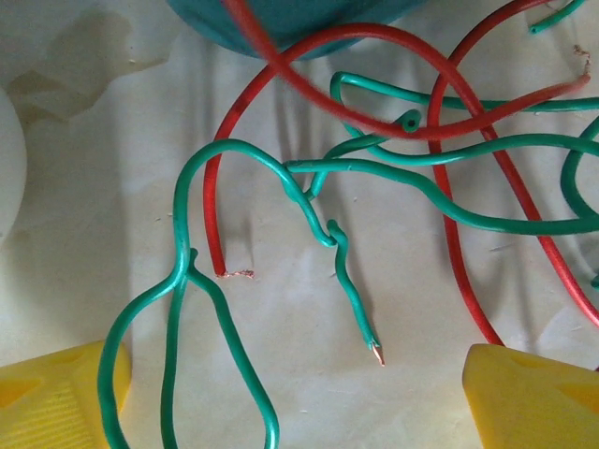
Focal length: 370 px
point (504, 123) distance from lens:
11.7 cm
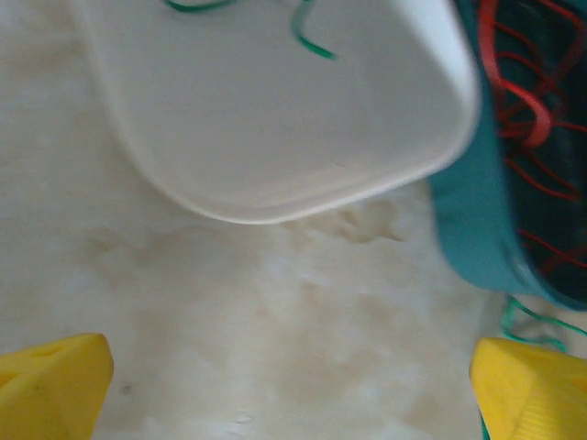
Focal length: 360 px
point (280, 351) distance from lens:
18.7 cm
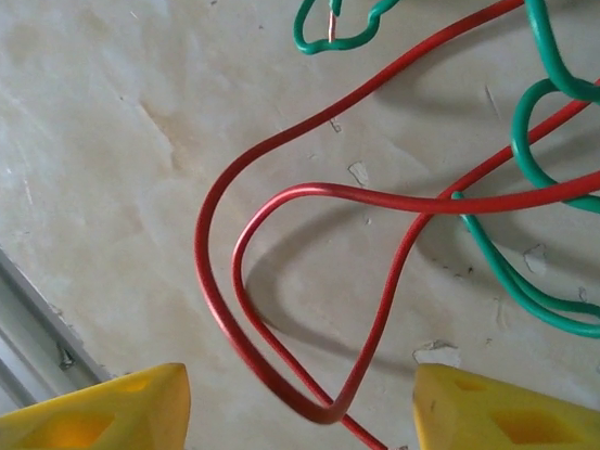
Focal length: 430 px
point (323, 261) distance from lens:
13.3 cm
